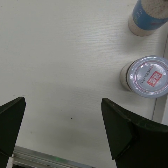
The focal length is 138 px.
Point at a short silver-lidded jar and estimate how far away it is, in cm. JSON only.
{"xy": [148, 76], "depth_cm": 19.3}
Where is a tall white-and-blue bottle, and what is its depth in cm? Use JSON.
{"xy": [154, 18], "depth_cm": 19.3}
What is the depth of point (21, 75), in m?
0.348
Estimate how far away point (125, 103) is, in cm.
29.2
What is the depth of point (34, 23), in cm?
33.0
